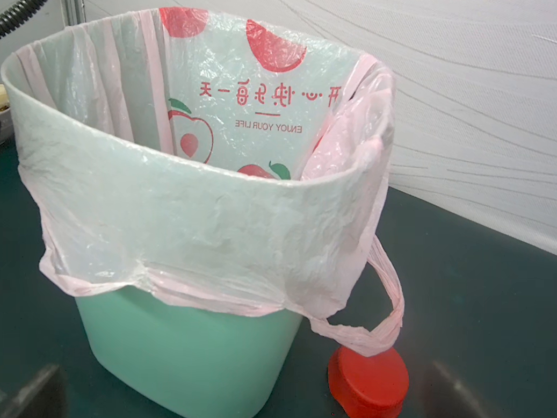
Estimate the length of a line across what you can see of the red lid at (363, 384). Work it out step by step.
True span ≈ 7.1 cm
Opposite edges: (329, 384), (409, 386)
Span in pixels = √((409 - 329)² + (386 - 384)²) = 80 px
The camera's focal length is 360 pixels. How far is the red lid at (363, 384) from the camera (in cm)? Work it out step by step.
Depth = focal length · true span / span in pixels = 360 · 7.1 / 80 = 31.9 cm
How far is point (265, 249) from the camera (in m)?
0.163
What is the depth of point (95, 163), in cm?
15.7
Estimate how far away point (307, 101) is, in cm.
31.4
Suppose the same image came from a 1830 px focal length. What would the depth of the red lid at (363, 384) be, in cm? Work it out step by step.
Depth = focal length · true span / span in pixels = 1830 · 7.1 / 80 = 162.4 cm
